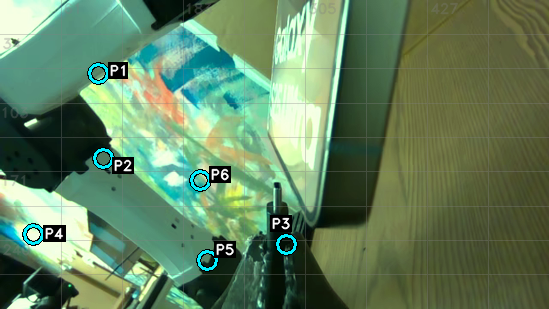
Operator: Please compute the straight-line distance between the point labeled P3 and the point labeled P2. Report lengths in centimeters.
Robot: Around 31.5 cm
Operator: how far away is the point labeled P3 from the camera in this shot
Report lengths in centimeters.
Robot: Around 8.4 cm
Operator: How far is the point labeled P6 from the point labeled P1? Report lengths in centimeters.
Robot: Around 110.4 cm
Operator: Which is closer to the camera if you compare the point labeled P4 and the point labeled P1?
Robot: The point labeled P1
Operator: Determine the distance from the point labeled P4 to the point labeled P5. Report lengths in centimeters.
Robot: Around 350.4 cm
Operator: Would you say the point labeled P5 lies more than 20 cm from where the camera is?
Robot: Yes
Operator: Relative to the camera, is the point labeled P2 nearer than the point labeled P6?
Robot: Yes
